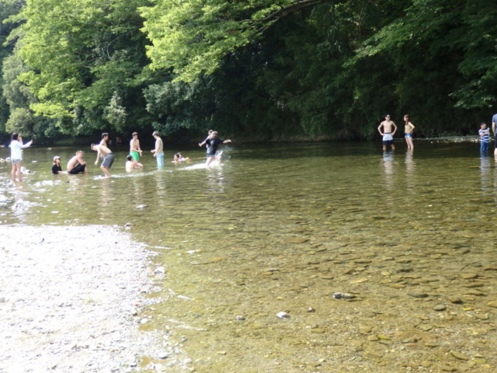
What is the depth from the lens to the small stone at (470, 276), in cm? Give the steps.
Edges: (461, 276), (478, 275)
Physical size across the line of sight ≈ 16.6 cm
Size in pixels = √((478 - 461)² + (276 - 275)²) = 17 px
Focal length ≈ 520 px
Distance from the camera = focal length × physical size / size in pixels = 520 × 16.6 / 17 = 507.8 cm
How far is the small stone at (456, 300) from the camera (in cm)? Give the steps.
Edges: (448, 299), (463, 300)
Physical size across the line of sight ≈ 12.2 cm
Size in pixels = √((463 - 448)² + (300 - 299)²) = 15 px
Distance from the camera = focal length × physical size / size in pixels = 520 × 12.2 / 15 = 422.9 cm
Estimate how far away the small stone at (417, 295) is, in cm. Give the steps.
Edges: (407, 294), (428, 295)
Physical size across the line of sight ≈ 18.1 cm
Size in pixels = √((428 - 407)² + (295 - 294)²) = 21 px
Distance from the camera = focal length × physical size / size in pixels = 520 × 18.1 / 21 = 448.2 cm
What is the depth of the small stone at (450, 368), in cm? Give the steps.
Edges: (440, 368), (457, 369)
Physical size across the line of sight ≈ 10.8 cm
Size in pixels = √((457 - 440)² + (369 - 368)²) = 17 px
Distance from the camera = focal length × physical size / size in pixels = 520 × 10.8 / 17 = 330.4 cm
